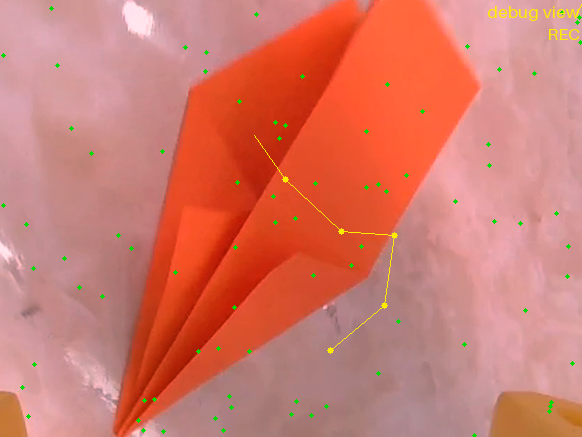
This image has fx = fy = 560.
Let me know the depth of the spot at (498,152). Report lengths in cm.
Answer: about 31 centimeters
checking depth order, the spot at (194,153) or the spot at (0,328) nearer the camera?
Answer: the spot at (0,328)
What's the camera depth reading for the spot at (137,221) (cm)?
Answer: about 20 centimeters
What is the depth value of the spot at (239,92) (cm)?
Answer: about 22 centimeters
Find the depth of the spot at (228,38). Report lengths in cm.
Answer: about 22 centimeters
